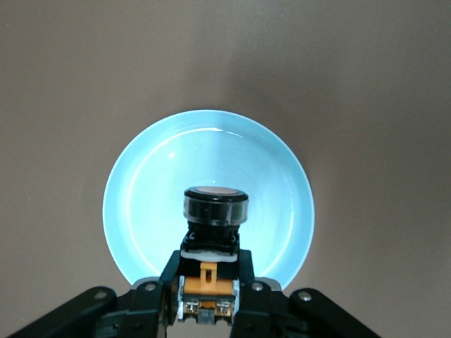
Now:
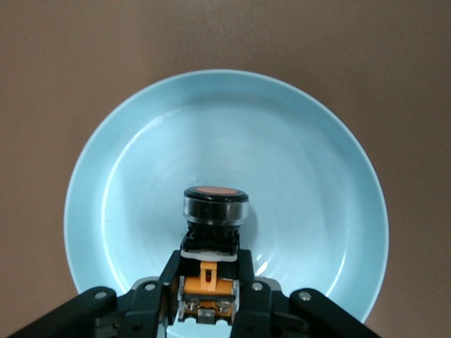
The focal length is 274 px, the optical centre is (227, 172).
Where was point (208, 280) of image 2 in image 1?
moved
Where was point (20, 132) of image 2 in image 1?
[93, 96]
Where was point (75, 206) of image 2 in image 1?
[120, 165]
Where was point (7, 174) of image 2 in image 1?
[72, 121]
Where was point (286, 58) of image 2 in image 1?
[291, 124]
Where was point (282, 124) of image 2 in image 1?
[273, 164]
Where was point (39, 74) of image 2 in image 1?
[123, 63]
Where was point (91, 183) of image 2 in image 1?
[136, 154]
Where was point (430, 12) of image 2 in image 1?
[382, 133]
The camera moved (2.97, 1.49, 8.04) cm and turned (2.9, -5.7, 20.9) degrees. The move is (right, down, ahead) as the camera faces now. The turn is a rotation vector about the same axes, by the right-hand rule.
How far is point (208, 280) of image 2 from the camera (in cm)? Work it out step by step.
Match in image 1: it moved, so can't triangulate
Depth by eye ≈ 12.8 cm
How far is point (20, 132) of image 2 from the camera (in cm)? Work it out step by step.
Match in image 1: (93, 96)
Lens distortion: small
With the camera's turn undone = (93, 96) rotated by (-2.9, 5.7, -20.9) degrees = (111, 159)
Shift in x = 111 − 20 = 91 px
Pixels from centre = 111 − 227 = -116 px
Depth = (focal length × move right − pixels from centre × move ahead) / shift = (274 × 2.97 − (-116) × 8.04) / 91 = (813.78 − (-932.64)) / 91 = 1746.42 / 91 = 19.2 cm
